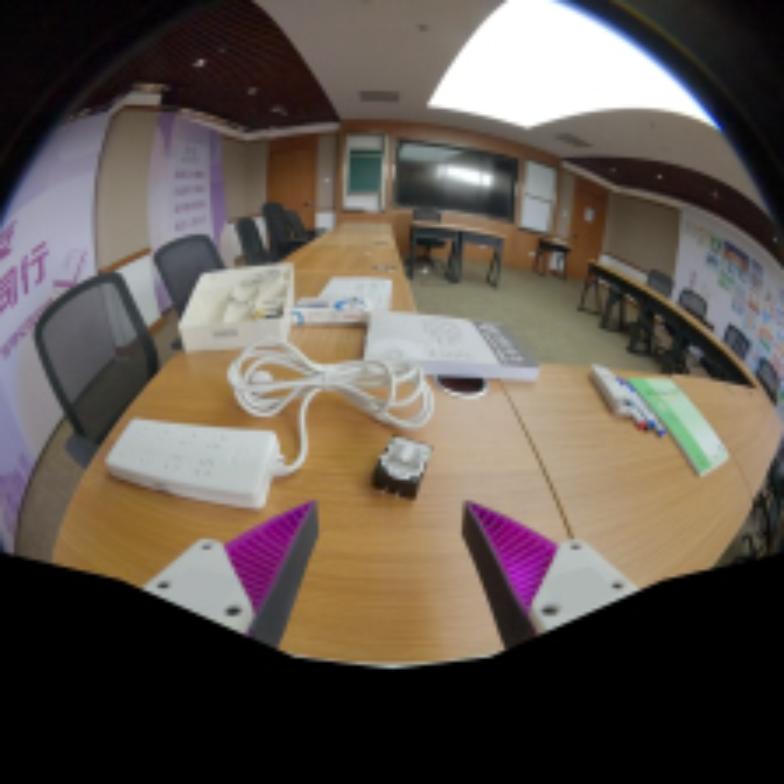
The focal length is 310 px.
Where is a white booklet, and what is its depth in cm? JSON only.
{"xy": [439, 344], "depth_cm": 49.4}
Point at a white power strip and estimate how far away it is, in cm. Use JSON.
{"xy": [232, 467], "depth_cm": 25.7}
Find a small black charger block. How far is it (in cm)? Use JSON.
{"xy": [400, 467], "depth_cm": 27.7}
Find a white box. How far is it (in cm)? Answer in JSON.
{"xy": [201, 327], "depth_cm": 46.7}
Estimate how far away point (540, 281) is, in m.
4.624
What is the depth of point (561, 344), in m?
2.465
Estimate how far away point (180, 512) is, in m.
0.230
